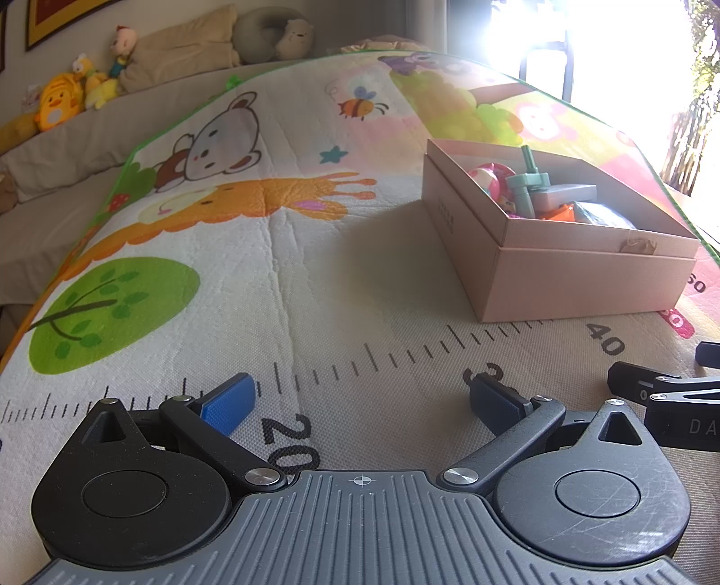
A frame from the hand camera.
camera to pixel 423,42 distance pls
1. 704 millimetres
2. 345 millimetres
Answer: 1.
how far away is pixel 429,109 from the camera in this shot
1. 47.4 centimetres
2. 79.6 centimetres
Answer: 1.
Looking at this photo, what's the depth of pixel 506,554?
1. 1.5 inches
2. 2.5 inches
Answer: 1.
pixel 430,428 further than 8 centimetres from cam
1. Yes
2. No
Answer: 1.
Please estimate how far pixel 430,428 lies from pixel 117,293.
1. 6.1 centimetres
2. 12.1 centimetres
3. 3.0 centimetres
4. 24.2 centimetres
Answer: 4.
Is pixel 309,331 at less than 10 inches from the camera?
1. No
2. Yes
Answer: 2.
